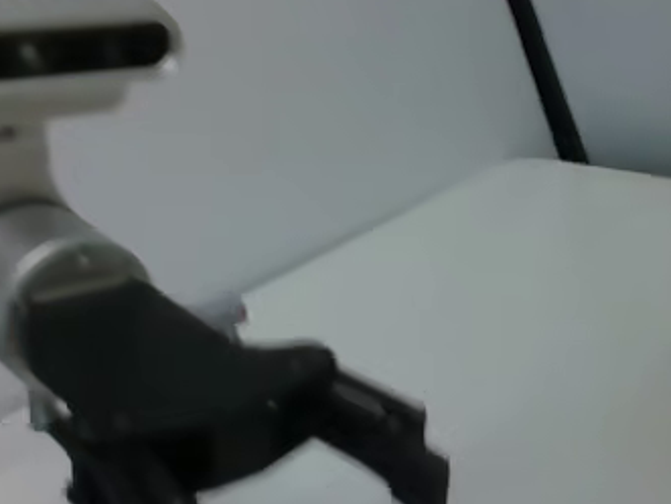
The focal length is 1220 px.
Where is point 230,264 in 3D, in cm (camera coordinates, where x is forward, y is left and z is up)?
(90.4, 7.7, -0.9)

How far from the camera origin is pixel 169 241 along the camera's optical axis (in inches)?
34.76

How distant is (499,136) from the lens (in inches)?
38.42

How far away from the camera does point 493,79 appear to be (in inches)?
38.00

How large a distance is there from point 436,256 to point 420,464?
448 millimetres

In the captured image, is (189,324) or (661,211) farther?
(661,211)

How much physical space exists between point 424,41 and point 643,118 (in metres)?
0.180

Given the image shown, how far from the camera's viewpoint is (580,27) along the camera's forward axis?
0.887 metres

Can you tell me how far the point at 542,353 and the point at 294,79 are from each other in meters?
0.347

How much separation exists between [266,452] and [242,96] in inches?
21.08

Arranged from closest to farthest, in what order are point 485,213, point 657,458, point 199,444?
point 199,444 < point 657,458 < point 485,213

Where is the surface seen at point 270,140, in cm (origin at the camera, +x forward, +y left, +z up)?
(90.1, 4.7, 8.2)

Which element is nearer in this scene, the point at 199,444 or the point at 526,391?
the point at 199,444

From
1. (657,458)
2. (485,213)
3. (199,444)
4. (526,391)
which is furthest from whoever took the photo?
(485,213)

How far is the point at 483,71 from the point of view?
3.152 ft

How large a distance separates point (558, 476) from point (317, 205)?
437 mm

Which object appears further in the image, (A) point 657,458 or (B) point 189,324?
(A) point 657,458

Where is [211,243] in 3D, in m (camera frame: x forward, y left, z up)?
(0.896, 0.089, 0.006)

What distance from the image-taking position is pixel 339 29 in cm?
90.8

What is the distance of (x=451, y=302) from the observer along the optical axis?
746 millimetres

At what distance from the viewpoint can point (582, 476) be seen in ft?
1.690

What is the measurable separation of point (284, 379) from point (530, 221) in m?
0.472

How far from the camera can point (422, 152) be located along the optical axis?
3.122 ft
